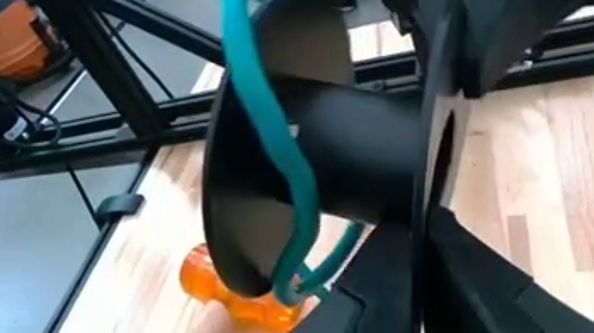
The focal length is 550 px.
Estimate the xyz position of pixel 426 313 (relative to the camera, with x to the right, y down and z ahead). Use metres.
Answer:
(0.021, 0.024, 0.088)

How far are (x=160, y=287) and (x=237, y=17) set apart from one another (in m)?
0.458

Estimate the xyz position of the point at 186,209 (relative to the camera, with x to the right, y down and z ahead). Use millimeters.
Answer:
(-113, 45, 594)

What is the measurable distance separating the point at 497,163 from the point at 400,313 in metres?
0.439

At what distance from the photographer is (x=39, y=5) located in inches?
22.82

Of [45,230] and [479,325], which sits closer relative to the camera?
[479,325]

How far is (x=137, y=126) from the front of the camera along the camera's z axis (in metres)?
0.686

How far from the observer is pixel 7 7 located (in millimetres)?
3038

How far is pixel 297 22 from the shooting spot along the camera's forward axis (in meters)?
0.121

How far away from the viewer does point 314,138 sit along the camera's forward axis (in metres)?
0.109

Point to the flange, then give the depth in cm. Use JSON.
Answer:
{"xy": [361, 148], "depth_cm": 10.6}

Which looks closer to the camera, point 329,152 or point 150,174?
point 329,152

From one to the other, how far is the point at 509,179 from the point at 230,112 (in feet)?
1.317

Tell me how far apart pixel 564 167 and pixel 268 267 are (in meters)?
0.393

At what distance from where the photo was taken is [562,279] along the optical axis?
372 millimetres

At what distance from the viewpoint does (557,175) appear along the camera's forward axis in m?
0.436

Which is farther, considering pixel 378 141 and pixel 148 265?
pixel 148 265

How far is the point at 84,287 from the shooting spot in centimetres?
56.6
